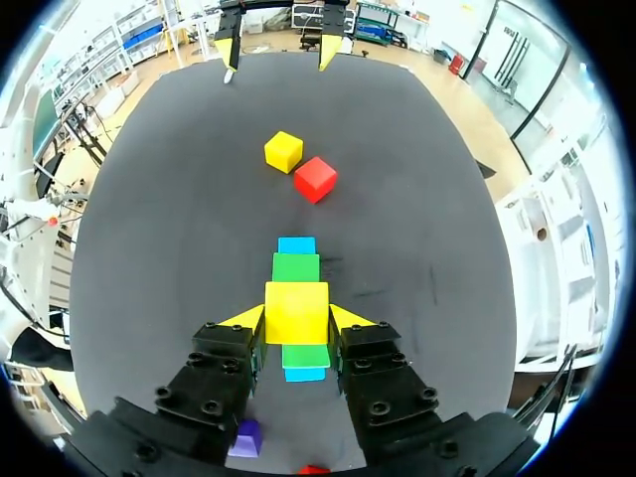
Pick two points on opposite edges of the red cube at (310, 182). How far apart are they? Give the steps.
Physical size ~ 3.9 cm
Edges: (301, 193), (328, 165)
Apparent size = sqrt((328 - 301)**2 + (193 - 165)**2) = 39 px
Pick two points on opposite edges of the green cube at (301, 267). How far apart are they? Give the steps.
Physical size ~ 3.0 cm
Edges: (272, 267), (319, 267)
Apparent size = 319 - 272 = 47 px
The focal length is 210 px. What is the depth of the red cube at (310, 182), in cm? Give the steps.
Depth = focal length * physical size / apparent size = 210 * 3.9 / 39 = 21.0 cm
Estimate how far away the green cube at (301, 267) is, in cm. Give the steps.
Depth = focal length * physical size / apparent size = 210 * 3.0 / 47 = 13.4 cm
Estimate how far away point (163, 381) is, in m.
0.137
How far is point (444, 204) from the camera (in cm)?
22.8
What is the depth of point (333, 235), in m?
0.205
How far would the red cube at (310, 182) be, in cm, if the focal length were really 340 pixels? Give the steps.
Depth = focal length * physical size / apparent size = 340 * 3.9 / 39 = 34.0 cm
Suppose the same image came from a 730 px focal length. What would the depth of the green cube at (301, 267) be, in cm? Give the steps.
Depth = focal length * physical size / apparent size = 730 * 3.0 / 47 = 46.6 cm
